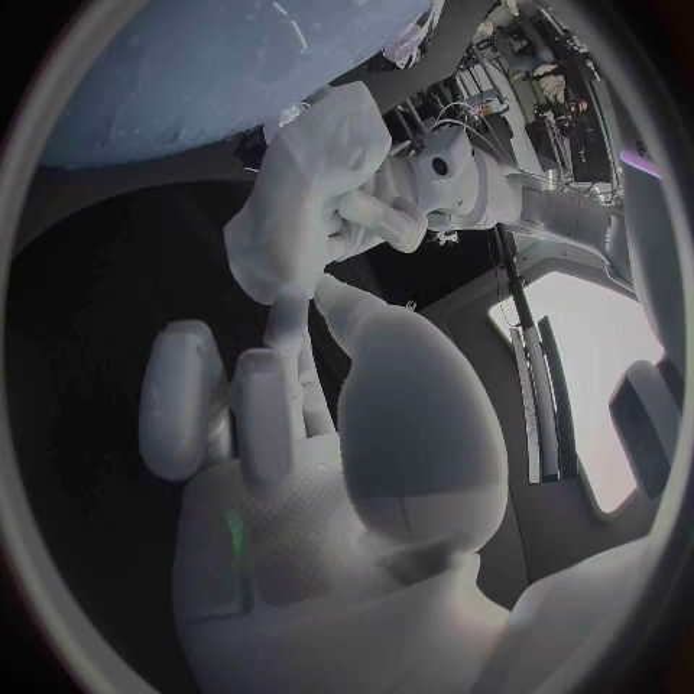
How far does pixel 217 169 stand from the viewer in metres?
0.240
